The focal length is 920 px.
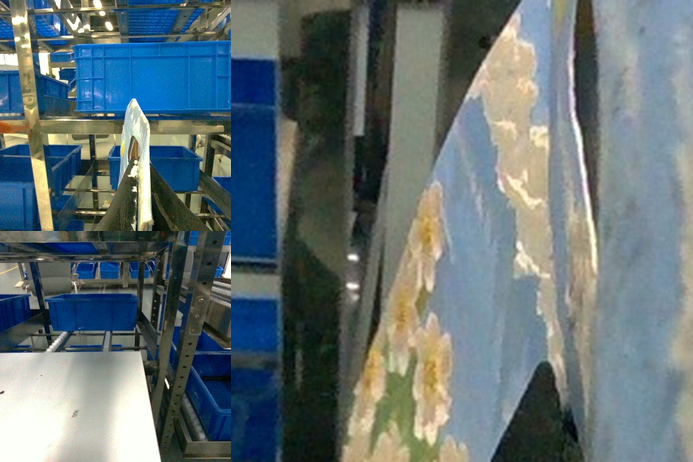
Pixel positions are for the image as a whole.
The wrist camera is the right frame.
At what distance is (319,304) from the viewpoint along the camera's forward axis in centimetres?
53.2

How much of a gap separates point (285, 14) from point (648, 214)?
39.0 centimetres

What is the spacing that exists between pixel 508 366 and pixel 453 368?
0.85 inches

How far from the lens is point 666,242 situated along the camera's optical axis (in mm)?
73

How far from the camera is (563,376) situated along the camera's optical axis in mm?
98

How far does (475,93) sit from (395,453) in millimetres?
63

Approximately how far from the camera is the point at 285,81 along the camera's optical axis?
1.545 ft

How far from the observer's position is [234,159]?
93.4 centimetres

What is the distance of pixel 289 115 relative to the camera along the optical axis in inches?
18.98

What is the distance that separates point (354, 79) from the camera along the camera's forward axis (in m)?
0.462

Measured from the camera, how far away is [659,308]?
2.78 inches

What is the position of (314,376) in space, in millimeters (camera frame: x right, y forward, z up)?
(-88, 560, -87)

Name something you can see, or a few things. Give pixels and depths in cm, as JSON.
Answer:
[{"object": "flower gift bag", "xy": [657, 182], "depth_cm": 7.7}]

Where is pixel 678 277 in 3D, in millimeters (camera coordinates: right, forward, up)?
(16, 69, -3)
